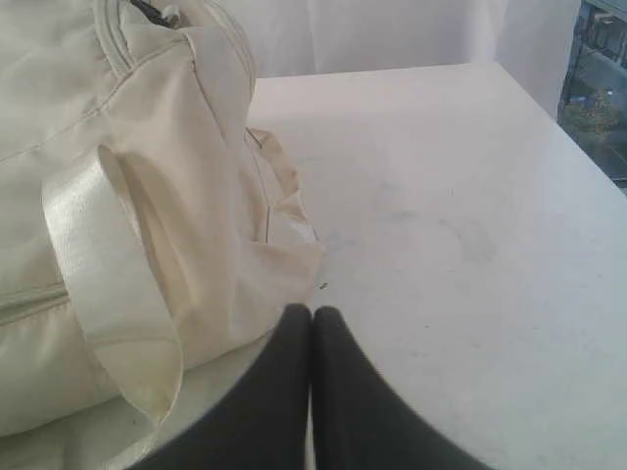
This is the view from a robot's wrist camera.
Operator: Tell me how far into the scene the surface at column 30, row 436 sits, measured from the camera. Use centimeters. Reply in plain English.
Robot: The range from the camera to the surface at column 30, row 436 is 27.7 cm.
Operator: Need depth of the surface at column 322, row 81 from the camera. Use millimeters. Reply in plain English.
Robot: The estimated depth of the surface at column 322, row 81 from the camera is 671 mm.
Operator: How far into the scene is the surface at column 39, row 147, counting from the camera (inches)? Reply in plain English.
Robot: From where the picture was taken, the surface at column 39, row 147 is about 10.8 in away.
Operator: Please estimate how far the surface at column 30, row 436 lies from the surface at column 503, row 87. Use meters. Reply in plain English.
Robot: Straight-line distance, the surface at column 30, row 436 to the surface at column 503, row 87: 0.598 m.
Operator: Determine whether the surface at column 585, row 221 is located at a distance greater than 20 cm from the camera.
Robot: Yes.
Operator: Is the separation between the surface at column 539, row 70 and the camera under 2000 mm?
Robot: Yes.
